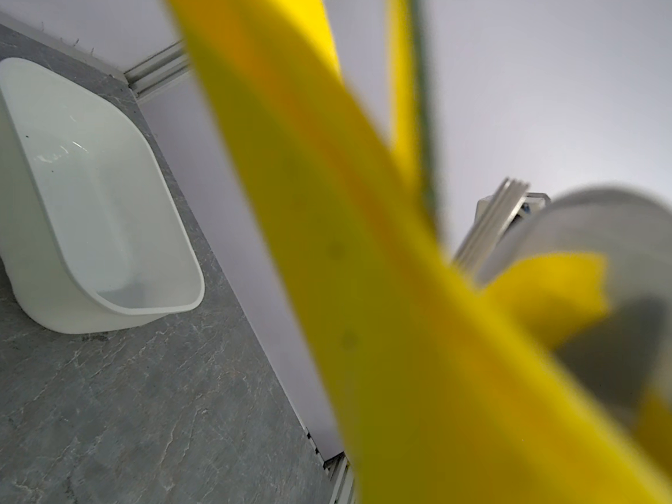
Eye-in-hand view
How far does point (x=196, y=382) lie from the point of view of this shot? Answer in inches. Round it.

Around 20 in.

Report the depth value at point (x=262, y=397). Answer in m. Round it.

Around 0.62 m.

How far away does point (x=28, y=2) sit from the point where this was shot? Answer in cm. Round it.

Around 56 cm.

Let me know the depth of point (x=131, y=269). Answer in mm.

Around 508 mm.

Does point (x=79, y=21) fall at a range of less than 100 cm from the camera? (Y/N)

Y.

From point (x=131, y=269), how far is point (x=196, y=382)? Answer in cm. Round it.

Around 14 cm.

